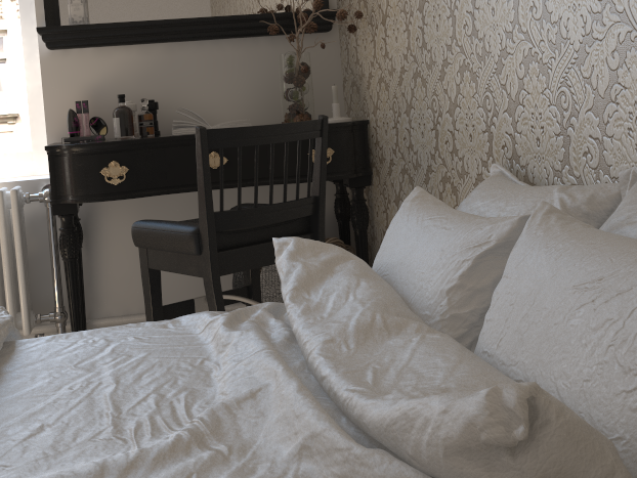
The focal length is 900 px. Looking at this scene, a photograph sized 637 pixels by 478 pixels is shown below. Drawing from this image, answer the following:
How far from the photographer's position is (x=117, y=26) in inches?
126

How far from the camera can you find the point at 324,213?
2.67 meters

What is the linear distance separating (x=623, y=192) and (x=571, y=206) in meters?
0.09

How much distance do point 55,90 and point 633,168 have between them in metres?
2.36

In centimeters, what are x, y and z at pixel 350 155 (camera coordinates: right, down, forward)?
(11, -29, 309)

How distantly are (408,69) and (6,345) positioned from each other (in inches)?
56.5

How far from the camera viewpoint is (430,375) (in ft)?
3.75

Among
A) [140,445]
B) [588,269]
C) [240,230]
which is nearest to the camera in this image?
[588,269]

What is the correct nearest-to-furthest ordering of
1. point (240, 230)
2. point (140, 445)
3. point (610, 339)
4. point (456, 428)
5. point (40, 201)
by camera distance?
point (456, 428), point (610, 339), point (140, 445), point (240, 230), point (40, 201)

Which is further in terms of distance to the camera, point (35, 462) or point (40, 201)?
point (40, 201)

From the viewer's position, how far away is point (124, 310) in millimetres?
3401

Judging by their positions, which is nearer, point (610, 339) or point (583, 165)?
point (610, 339)

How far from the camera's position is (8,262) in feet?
10.3

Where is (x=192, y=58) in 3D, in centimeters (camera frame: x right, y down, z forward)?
(-47, -67, 333)

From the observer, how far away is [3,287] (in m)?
3.30

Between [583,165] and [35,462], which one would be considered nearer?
[35,462]

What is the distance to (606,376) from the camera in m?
0.98

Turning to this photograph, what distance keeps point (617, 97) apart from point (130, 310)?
228cm

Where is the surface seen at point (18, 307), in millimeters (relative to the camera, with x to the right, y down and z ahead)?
(-1100, 251, 3320)

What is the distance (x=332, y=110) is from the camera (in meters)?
3.17

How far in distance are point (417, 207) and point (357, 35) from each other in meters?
1.50

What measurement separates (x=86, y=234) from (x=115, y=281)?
0.68 ft

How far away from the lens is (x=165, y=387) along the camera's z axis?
4.63 feet
